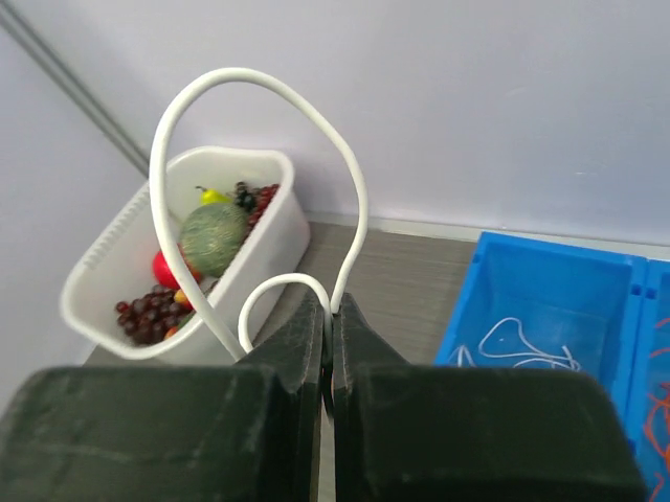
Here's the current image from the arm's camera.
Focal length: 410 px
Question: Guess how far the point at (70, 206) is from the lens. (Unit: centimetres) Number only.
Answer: 70.4

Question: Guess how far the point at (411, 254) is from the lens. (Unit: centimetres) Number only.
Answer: 59.7

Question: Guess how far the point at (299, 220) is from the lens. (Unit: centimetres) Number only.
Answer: 61.6

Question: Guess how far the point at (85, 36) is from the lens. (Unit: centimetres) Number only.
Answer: 59.2

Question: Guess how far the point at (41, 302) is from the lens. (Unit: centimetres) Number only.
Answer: 68.4

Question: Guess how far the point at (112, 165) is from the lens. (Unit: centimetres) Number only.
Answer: 75.7

